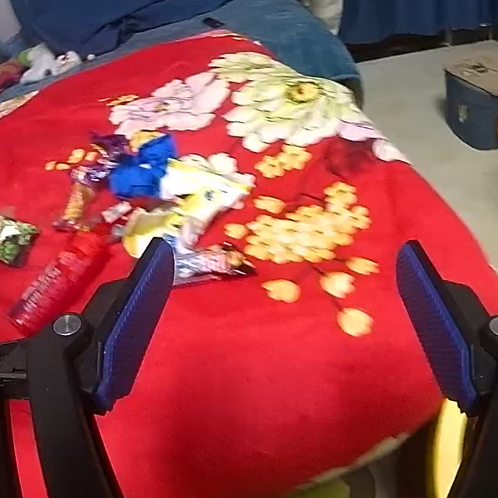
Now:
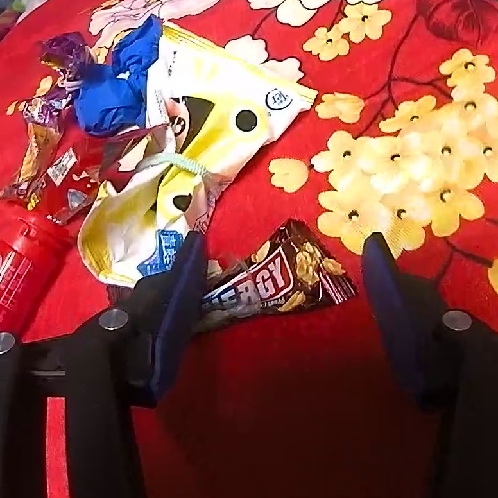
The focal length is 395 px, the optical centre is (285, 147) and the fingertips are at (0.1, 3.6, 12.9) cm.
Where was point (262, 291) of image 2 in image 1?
[211, 266]
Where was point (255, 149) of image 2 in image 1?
[217, 208]
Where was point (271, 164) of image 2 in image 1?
[226, 225]
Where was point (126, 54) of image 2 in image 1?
[147, 152]
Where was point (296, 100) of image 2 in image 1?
[247, 194]
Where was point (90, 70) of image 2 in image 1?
[125, 158]
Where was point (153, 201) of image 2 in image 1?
[162, 224]
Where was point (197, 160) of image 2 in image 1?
[186, 211]
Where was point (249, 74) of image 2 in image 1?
[223, 179]
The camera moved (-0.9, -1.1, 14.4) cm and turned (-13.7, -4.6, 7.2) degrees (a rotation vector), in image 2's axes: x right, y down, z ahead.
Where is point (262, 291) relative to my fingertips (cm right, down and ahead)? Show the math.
Same point in image 1: (211, 266)
Lens distortion: too large to triangulate
Depth ≈ 11.3 cm
Right of the camera ≈ -0.7 cm
Down from the camera ≈ 4.3 cm
Offset = (right, down, depth) − fingertips = (-0.7, 4.3, 11.3) − (0.1, 3.6, 12.9) = (-0.8, 0.7, -1.6) cm
If I closed now, would that point be between the fingertips? yes
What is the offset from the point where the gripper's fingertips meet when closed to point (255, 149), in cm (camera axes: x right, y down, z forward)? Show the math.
Same point in image 1: (217, 208)
Lens distortion: too large to triangulate
Depth ≈ 15.4 cm
Right of the camera = (x − centre x) × depth / focal length = (255 − 285) × 15.4 / 395 = -1.2 cm
Down from the camera = (y − centre y) × depth / focal length = (149 − 147) × 15.4 / 395 = 0.1 cm
Offset = (right, down, depth) − fingertips = (-1.2, 0.1, 15.4) − (0.1, 3.6, 12.9) = (-1.3, -3.5, 2.5) cm
If I closed now, would that point be between the fingertips? no
